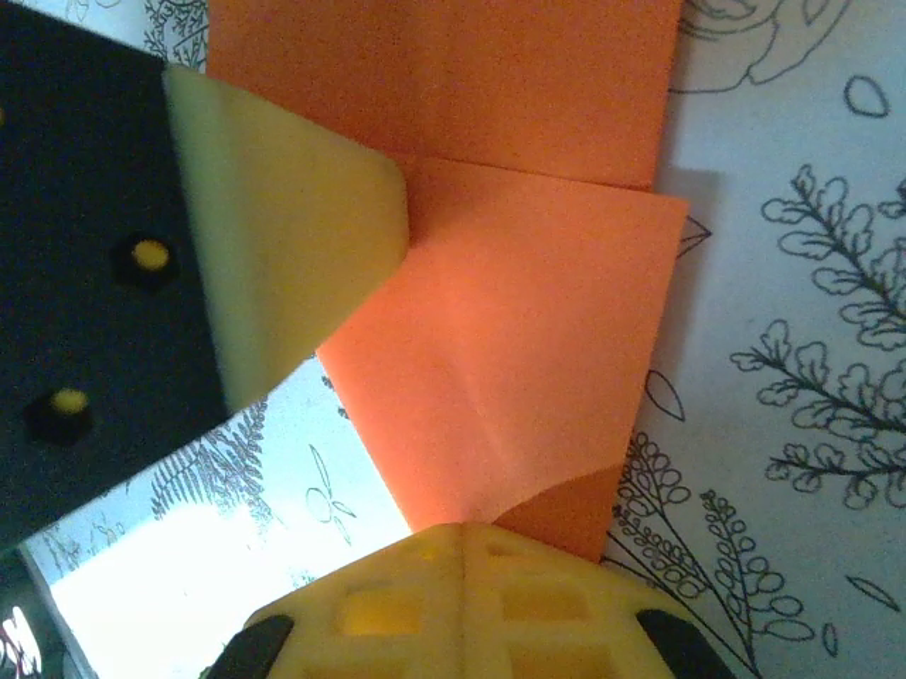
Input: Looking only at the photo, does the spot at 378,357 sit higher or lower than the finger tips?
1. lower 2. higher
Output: 2.
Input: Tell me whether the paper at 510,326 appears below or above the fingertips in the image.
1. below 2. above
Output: 2.
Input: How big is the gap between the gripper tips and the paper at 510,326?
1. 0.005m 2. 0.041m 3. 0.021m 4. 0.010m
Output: 2.
